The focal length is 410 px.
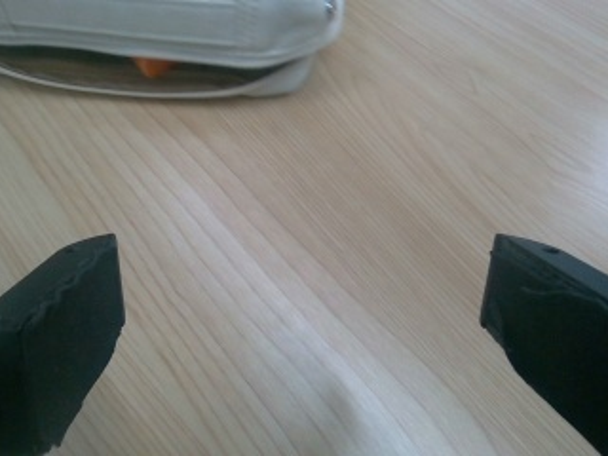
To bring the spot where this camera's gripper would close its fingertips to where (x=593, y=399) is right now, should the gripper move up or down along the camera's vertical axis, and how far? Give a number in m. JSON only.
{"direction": "down", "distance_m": 0.022}

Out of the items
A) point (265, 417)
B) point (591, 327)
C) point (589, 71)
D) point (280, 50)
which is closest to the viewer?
point (591, 327)

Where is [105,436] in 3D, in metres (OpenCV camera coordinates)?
(-0.070, 0.073, 0.139)

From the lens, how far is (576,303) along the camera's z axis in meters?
0.074

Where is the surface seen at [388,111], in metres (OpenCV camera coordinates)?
(0.047, -0.066, 0.238)

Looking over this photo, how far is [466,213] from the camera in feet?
0.685

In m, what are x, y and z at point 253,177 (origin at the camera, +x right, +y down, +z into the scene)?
(-0.025, -0.025, 0.202)

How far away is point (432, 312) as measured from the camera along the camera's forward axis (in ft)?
0.591

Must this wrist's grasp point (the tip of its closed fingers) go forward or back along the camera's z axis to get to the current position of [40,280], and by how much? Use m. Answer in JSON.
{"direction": "back", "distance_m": 0.043}

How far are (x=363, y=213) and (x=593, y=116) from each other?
0.535 ft

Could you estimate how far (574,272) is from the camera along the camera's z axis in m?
0.078

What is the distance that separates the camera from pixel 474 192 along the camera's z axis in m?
0.216

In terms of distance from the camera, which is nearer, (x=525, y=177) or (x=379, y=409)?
(x=379, y=409)

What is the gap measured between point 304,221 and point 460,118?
11.6 cm

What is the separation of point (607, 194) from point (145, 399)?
0.242m

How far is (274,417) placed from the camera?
151 millimetres

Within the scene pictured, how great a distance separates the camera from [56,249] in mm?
169

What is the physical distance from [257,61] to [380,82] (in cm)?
8.2

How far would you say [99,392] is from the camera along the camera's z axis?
0.145 metres

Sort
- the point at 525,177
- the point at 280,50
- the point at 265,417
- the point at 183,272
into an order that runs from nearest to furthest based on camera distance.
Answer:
the point at 265,417 → the point at 183,272 → the point at 280,50 → the point at 525,177

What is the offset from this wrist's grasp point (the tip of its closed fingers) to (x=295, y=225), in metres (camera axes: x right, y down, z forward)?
(-0.002, -0.008, 0.079)

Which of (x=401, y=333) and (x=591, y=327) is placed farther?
(x=401, y=333)

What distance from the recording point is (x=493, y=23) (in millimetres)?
294

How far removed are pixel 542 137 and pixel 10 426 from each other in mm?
268

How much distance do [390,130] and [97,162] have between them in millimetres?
154

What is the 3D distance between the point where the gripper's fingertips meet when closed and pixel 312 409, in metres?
0.074

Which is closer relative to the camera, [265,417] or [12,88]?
[265,417]
